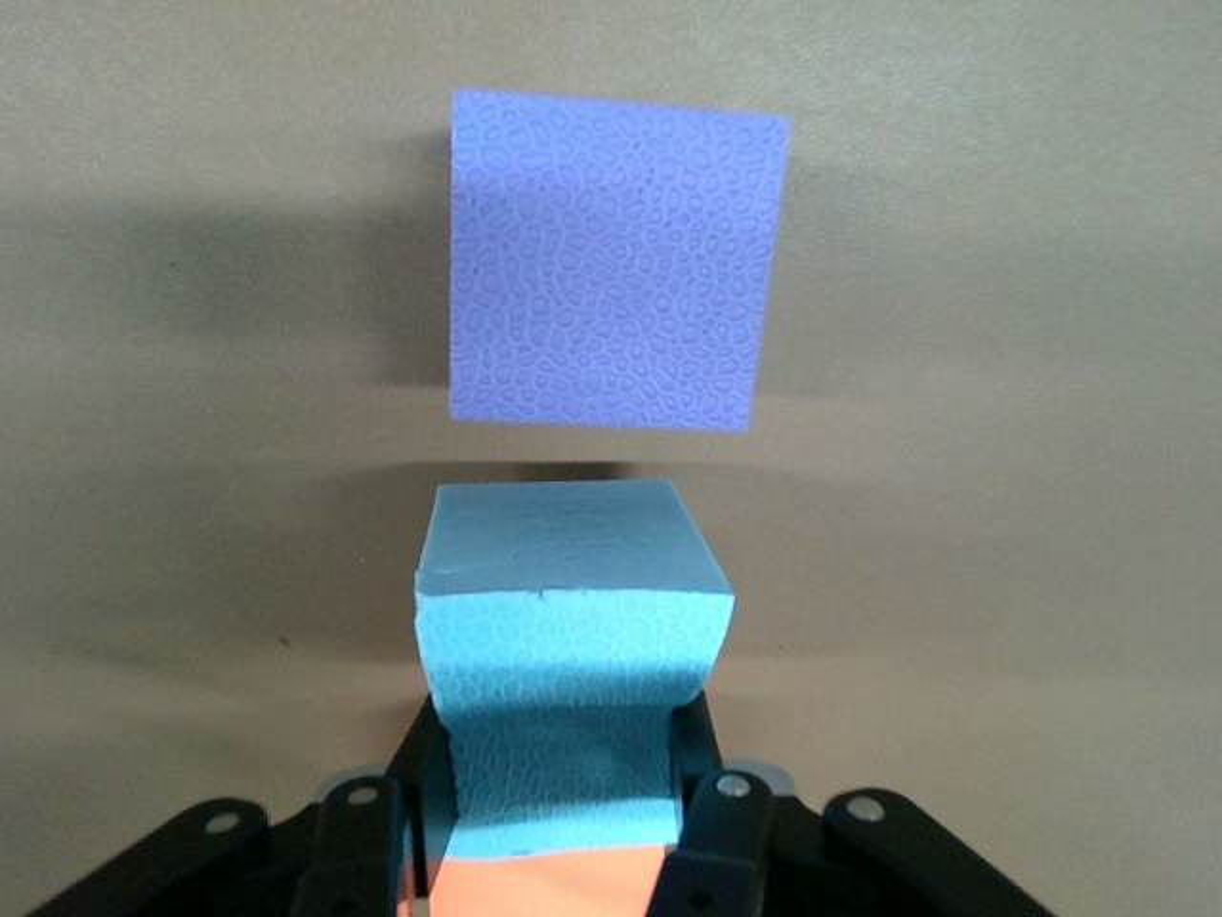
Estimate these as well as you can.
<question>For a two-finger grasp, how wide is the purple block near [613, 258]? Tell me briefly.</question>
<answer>5.7 cm or so.</answer>
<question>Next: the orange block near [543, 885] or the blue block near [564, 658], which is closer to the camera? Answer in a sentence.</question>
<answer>The blue block is nearer.</answer>
